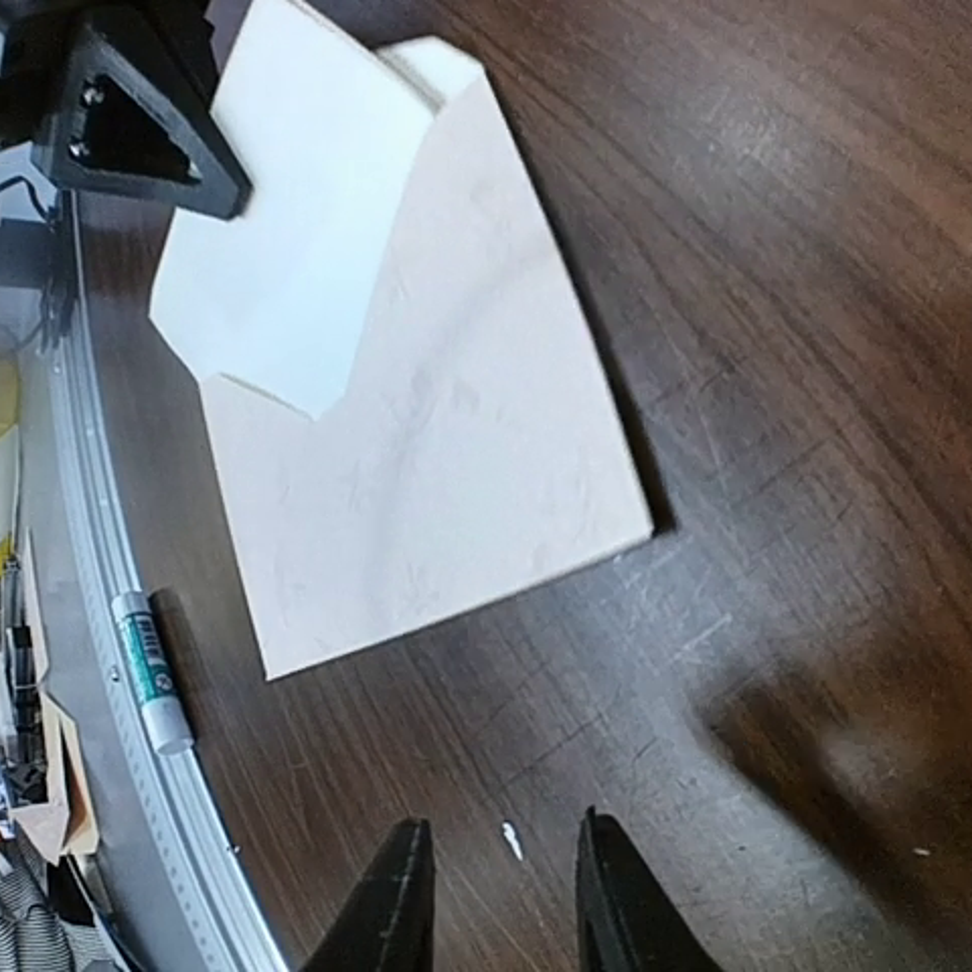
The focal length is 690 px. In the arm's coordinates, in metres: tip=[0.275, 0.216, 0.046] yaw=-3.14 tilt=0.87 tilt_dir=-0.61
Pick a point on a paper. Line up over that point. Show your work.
Paper: pixel (262, 294)
Spot straight below the gripper: (637, 781)
Gap right in the image ≈ -0.120 m
Gap up in the image ≈ 0.117 m
Image right, in the arm's axes = (cos(yaw), sin(yaw)) = (cos(-3.14), sin(-3.14)) = (-1.000, -0.002)
Image up, in the arm's axes = (-sin(yaw), cos(yaw)) = (0.002, -1.000)
Move = gap right × image right + gap up × image up = -0.120 × (-1.000, -0.002) + 0.117 × (0.002, -1.000) = (0.120, -0.117) m
Target = tip + move = (0.275, 0.216) + (0.120, -0.117) = (0.395, 0.099) m
Distance to move = √(0.120² + (-0.117)²) = 0.168 m
Lined up to begin with (within 0.02 m)? 0.168 ≥ 0.02, so no
